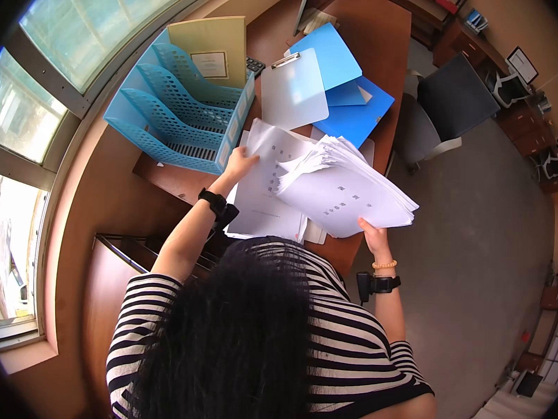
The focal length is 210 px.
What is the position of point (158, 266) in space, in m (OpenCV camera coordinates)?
(-0.190, 0.089, 0.290)

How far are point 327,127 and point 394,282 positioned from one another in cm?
48.5

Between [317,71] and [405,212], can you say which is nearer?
[405,212]

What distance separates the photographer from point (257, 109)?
0.67 metres

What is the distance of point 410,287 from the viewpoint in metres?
1.38

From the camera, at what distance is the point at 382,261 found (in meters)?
0.43

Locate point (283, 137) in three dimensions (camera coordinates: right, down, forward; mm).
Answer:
(11, -203, 583)

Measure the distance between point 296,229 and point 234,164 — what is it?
0.825 feet

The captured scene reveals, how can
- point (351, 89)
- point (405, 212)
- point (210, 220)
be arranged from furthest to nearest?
point (351, 89)
point (210, 220)
point (405, 212)

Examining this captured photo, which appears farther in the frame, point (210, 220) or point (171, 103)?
point (171, 103)

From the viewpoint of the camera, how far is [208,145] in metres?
0.64

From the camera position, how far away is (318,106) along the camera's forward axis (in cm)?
55.8

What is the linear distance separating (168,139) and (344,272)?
0.72m

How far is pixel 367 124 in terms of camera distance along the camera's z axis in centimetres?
61.5

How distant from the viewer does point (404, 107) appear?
3.763ft

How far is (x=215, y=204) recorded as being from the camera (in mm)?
411

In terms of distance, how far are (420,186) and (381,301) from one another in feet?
4.90

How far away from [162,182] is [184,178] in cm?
8.1

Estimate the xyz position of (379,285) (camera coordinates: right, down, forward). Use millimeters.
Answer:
(224, 173, 424)

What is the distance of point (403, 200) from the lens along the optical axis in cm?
32.7

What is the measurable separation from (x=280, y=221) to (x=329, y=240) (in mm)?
157

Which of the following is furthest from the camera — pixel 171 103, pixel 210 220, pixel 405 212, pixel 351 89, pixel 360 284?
pixel 351 89
